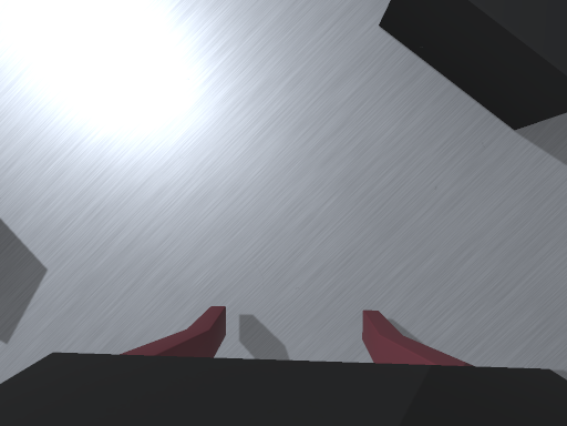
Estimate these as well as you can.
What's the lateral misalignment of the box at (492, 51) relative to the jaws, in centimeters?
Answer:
right: 8.4 cm
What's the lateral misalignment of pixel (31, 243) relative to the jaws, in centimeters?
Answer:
left: 14.7 cm
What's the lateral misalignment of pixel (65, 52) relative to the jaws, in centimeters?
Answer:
left: 12.5 cm
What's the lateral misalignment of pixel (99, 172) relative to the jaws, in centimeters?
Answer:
left: 10.8 cm
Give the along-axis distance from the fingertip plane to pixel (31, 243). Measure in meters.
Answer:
0.016 m
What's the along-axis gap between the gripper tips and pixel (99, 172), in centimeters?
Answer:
1.7 cm
